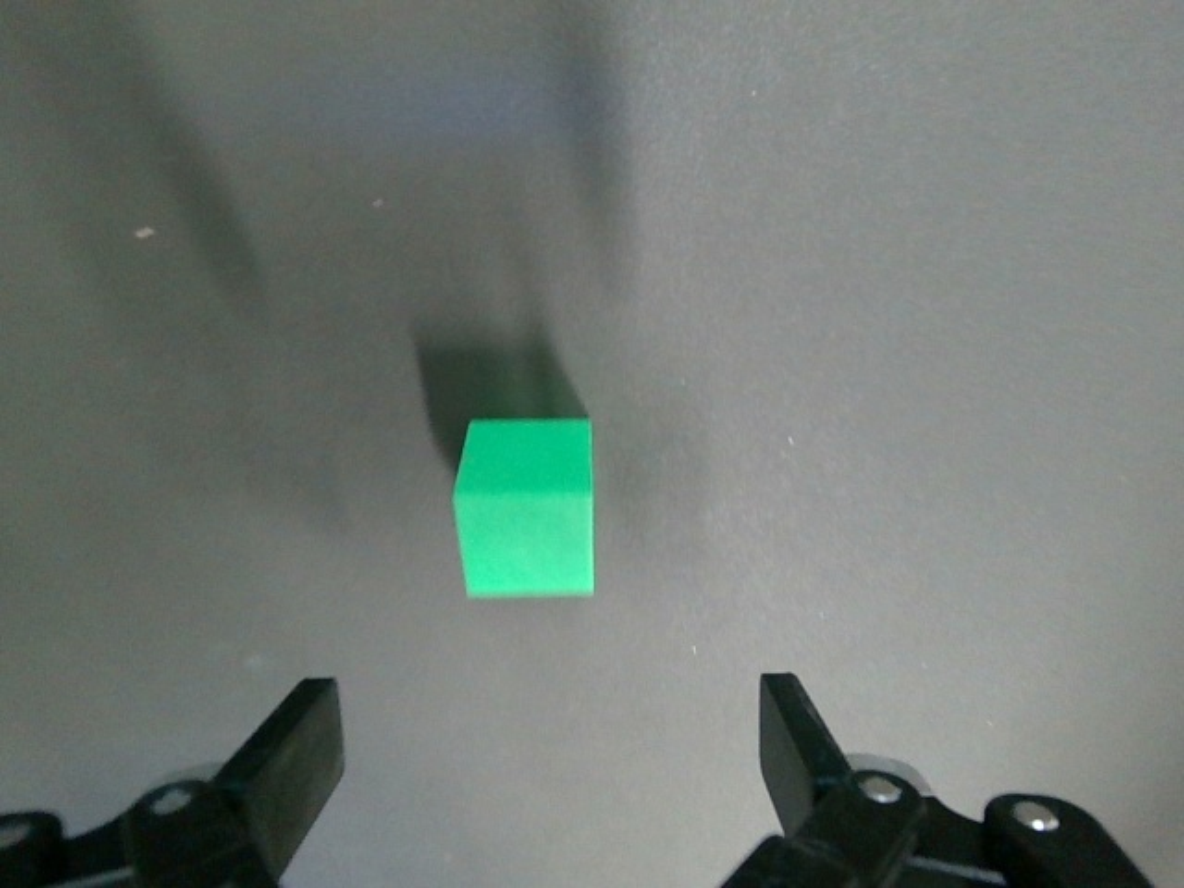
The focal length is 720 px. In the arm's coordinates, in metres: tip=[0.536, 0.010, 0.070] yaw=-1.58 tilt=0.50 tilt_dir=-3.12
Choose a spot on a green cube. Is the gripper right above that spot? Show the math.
Green cube: at (524, 480)
Spot straight below the gripper: (558, 521)
Offset right in the image ≈ -0.006 m
Offset up in the image ≈ 0.037 m
Image right, in the arm's axes = (cos(yaw), sin(yaw)) = (cos(-1.58), sin(-1.58)) = (-0.009, -1.000)
Image up, in the arm's axes = (-sin(yaw), cos(yaw)) = (1.000, -0.009)
Move = offset right × image right + offset up × image up = -0.006 × (-0.009, -1.000) + 0.037 × (1.000, -0.009) = (0.037, 0.006) m
Target = tip + move = (0.536, 0.010) + (0.037, 0.006) = (0.573, 0.016) m
Distance to move = √(0.037² + 0.006²) = 0.037 m
Lined up (within 0.02 m)? 0.037 ≥ 0.02, so no
